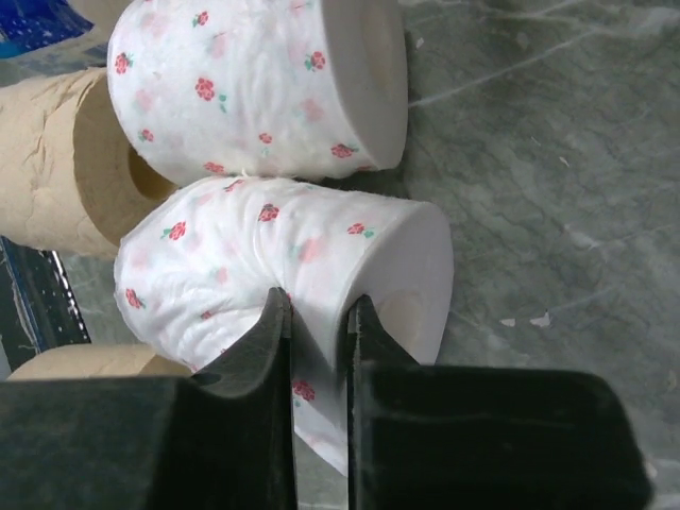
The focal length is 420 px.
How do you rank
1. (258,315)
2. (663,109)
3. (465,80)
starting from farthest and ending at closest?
(465,80)
(663,109)
(258,315)

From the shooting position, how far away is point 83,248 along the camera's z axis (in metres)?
0.24

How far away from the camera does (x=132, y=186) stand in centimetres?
23.7

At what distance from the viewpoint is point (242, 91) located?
16.8cm

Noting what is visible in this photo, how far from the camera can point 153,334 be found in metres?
0.18

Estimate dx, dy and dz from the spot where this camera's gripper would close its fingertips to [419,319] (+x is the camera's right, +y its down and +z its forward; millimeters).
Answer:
(34, 12, 31)

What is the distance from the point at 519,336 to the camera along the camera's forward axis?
21.2cm

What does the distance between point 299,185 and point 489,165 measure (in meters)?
0.11

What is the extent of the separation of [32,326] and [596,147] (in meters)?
0.47

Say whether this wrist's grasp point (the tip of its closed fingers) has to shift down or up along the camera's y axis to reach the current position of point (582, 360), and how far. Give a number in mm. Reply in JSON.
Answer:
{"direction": "down", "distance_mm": 36}

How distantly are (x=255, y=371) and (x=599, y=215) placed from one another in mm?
186

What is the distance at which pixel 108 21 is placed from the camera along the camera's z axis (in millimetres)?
265

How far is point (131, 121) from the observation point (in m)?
0.19

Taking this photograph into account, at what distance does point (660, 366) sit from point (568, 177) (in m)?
0.10

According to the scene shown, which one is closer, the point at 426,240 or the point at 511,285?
the point at 426,240

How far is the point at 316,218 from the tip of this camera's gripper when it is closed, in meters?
0.03

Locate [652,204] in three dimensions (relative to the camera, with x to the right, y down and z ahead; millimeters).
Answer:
(139, -22, 188)

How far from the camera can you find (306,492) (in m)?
0.26

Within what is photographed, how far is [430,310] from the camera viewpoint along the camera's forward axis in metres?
0.19

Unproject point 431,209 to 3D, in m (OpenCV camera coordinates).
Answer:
(0.032, -0.016, 0.159)

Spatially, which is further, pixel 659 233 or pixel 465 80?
pixel 465 80

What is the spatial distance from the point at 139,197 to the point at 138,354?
0.295 ft

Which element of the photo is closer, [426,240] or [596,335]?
[426,240]

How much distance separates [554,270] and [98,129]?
244 mm

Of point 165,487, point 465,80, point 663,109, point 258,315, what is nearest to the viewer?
point 165,487

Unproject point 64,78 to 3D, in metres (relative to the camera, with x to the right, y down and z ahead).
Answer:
(-0.157, -0.096, 0.229)

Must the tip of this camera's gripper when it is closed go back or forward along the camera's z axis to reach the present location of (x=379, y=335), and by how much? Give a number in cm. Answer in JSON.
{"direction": "back", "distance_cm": 4.7}
